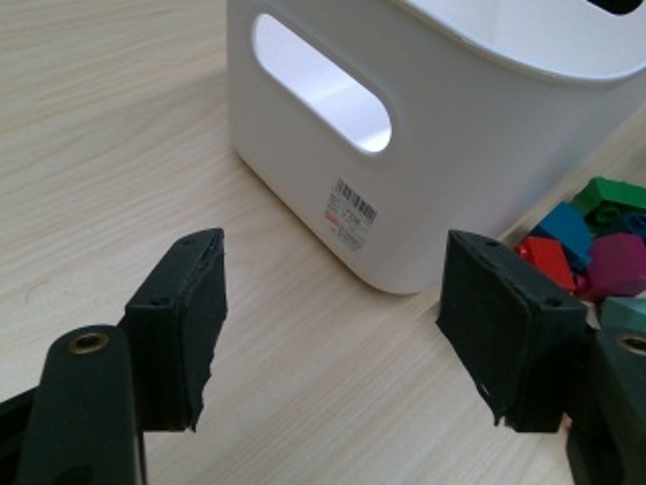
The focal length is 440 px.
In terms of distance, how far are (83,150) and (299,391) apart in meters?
0.20

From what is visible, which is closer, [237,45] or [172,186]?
[237,45]

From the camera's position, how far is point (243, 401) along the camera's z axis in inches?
7.81

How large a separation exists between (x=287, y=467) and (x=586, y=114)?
17.5cm

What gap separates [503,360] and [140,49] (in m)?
0.35

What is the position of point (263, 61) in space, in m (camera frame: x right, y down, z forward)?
(-0.028, -0.085, 0.204)

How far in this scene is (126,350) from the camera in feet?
0.21

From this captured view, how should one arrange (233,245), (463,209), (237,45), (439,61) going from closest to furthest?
(439,61) < (463,209) < (237,45) < (233,245)

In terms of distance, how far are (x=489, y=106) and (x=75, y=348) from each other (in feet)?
0.42

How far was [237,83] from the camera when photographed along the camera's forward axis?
0.755ft

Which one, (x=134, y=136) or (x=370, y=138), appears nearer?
(x=134, y=136)

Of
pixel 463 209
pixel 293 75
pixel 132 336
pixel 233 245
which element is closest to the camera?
pixel 132 336

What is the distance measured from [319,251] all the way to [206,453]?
0.396ft

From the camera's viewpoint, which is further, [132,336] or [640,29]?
[640,29]

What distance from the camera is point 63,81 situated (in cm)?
29.6

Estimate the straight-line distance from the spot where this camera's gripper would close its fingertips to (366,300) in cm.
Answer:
13.2

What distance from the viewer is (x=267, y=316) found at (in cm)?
22.5

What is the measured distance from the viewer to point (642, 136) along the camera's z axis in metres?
0.39

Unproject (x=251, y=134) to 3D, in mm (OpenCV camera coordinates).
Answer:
(-40, -60, 243)

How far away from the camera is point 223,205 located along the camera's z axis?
10.26 inches

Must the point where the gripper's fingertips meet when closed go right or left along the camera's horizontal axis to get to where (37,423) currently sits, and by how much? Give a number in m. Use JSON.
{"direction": "left", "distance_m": 0.038}

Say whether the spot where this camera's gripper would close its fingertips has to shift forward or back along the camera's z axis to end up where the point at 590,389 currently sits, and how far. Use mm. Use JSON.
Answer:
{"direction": "back", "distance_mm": 44}

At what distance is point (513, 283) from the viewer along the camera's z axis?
80 mm

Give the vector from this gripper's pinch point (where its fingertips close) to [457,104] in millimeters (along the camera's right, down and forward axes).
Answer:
(39, -51, 27)

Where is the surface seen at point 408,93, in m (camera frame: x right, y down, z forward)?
(0.029, -0.050, 0.150)

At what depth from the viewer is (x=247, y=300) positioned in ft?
0.75

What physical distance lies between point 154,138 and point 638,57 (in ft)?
1.08
